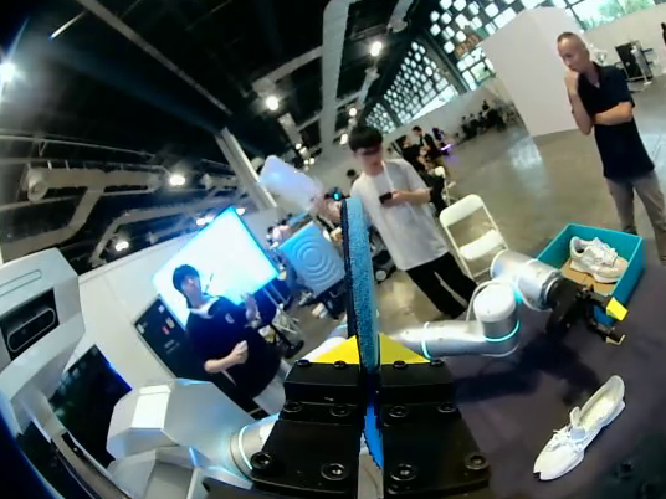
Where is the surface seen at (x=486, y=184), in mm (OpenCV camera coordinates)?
(2743, -1181, 4032)

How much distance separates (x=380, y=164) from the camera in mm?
1598

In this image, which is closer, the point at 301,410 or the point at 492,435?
the point at 301,410

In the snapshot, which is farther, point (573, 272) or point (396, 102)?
point (396, 102)

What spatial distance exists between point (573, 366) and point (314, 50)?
6.131 m

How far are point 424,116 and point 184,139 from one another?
20.132ft

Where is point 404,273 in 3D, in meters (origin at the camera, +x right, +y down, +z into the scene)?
(0.985, 0.342, 3.527)

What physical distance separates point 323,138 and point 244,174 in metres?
2.721

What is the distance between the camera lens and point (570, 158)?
264.6 centimetres

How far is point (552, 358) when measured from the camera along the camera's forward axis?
52.3 cm

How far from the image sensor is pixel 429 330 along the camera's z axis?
59.1 centimetres

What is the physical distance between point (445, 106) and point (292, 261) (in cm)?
613.7

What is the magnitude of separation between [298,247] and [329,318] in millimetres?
1201

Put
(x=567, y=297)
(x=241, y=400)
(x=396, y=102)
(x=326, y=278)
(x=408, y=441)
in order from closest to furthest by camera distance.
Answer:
(x=408, y=441) < (x=567, y=297) < (x=241, y=400) < (x=326, y=278) < (x=396, y=102)

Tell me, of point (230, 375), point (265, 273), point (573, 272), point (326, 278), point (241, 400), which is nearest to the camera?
point (573, 272)

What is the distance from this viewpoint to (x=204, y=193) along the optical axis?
6251mm

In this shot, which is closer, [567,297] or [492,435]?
[567,297]

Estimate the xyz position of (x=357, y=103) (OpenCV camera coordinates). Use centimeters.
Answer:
(59.4, -428.5, 682.6)

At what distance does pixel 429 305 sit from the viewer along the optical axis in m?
2.530

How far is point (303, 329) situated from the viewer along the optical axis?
4042 mm

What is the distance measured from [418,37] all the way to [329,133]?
3.915 m

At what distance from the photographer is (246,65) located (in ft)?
12.483

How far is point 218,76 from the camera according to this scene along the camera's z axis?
362.7cm
